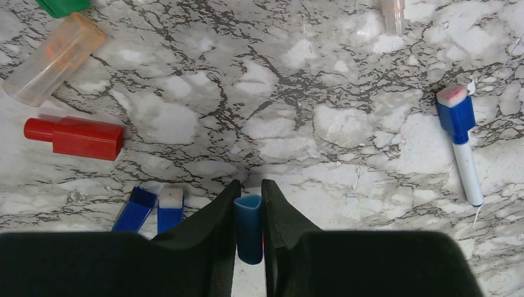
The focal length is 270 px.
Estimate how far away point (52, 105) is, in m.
0.11
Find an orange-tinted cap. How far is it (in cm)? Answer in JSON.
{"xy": [53, 59], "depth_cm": 10.5}
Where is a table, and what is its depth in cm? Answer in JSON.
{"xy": [296, 93], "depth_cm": 13.5}
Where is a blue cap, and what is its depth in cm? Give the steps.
Pixel: (248, 226)
Edges: (247, 195), (250, 263)
Size in pixels = sqrt((250 - 247)**2 + (263 - 195)**2) = 68 px
Actual size ~ 2.8 cm
Depth = focal length * actual size / size in pixels = 270 * 2.8 / 68 = 11.1 cm
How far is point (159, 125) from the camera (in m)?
0.13
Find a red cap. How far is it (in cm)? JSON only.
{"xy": [77, 137], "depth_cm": 10.8}
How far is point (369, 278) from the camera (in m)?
0.03
